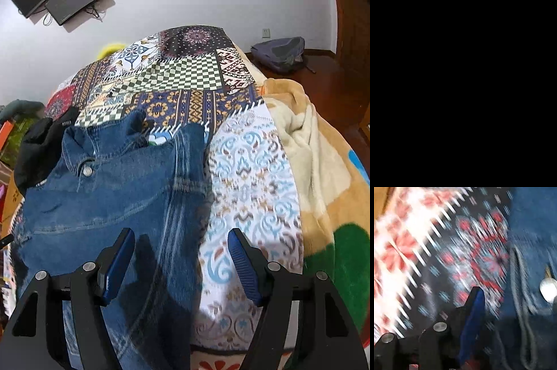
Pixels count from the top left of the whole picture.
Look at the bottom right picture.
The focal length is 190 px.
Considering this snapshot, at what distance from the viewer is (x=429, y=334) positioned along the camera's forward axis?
0.267 feet

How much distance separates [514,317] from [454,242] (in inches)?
3.30

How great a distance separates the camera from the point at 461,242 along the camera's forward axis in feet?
0.559

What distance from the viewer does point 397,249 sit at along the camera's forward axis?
0.575ft

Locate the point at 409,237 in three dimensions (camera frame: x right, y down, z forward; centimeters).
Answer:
(-5.7, -3.7, 17.6)

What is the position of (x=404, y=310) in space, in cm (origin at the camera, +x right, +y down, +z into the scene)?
(-5.5, 2.9, 16.1)

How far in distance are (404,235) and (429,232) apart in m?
0.028

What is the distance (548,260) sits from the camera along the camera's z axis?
14.8 cm

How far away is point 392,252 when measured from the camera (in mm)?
177

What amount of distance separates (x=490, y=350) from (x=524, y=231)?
0.360 ft

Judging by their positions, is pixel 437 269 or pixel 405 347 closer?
pixel 405 347

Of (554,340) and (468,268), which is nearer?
(554,340)

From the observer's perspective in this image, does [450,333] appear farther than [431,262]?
No

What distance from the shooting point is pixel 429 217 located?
0.589 feet

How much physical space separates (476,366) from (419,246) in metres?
0.115

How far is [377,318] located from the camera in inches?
7.43

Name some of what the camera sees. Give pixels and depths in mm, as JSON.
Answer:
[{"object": "patchwork bedspread", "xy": [450, 236], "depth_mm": 171}]

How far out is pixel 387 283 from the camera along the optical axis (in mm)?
170
